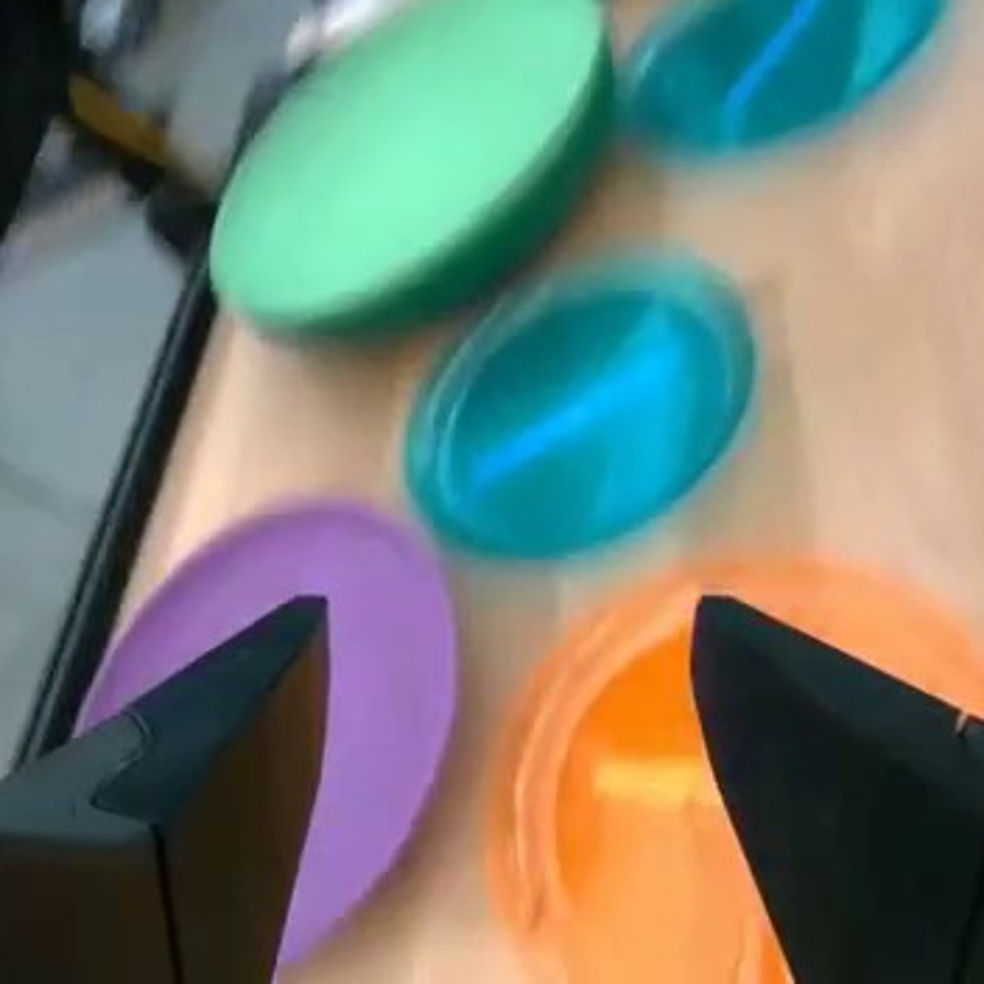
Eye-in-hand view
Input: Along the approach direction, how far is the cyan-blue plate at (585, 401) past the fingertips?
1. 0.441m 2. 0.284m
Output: 2
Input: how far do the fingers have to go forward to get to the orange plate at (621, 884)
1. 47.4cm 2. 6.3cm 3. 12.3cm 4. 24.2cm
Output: 3
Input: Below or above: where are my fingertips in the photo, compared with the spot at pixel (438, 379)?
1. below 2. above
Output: 1
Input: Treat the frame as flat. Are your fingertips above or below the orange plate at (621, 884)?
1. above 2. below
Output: 1
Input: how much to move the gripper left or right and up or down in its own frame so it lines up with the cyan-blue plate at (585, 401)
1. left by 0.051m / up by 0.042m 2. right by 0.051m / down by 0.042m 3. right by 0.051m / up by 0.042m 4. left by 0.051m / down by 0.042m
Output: 2
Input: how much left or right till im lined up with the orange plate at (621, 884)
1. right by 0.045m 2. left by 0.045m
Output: 1
